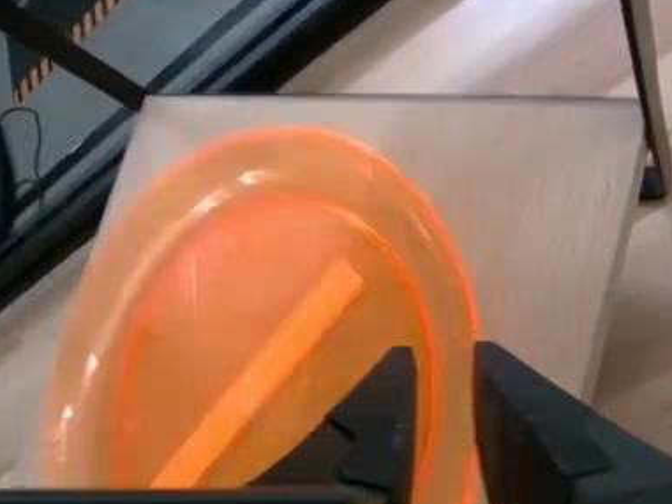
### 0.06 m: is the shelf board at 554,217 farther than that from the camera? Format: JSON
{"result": true}

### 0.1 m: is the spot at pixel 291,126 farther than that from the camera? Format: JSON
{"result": true}

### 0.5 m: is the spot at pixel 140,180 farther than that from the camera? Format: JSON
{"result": false}

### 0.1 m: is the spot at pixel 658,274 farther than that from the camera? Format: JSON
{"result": true}

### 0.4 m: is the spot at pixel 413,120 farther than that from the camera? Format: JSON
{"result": false}

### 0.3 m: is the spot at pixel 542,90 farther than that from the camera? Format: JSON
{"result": false}

